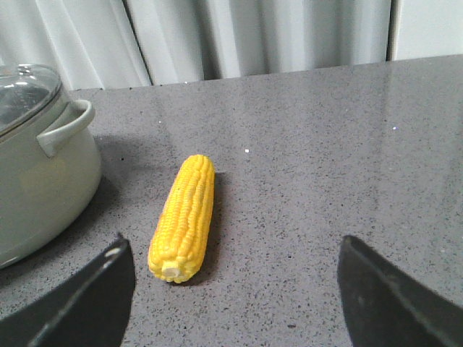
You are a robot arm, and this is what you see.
After a 400mm push forward along its pointing axis, is the end effector still shy of the yellow corn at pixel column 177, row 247? Return JSON. Answer: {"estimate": false}
How far to the side of the end effector does the yellow corn lie (millimeters)? Return JSON. Use signs: + is left. Answer: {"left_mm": 46}
Give the horizontal offset in the image from the fingertips to the pot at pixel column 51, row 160. Answer in millimeters. Return JSON. Use signs: + is left. Answer: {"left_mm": 179}
I'd like the distance from the camera to the pot. Answer in millimeters. Return JSON. Answer: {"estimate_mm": 353}
